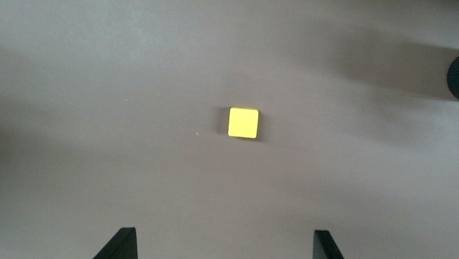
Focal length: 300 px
how much to move the arm left or right and up or down so it lines up with the yellow block at x=243, y=120
=> 0.6 cm right; 3.0 cm up.
Please estimate how far the yellow block at x=243, y=120 lies ahead of the gripper tips along its pointing axis.
=> ~36.2 cm.
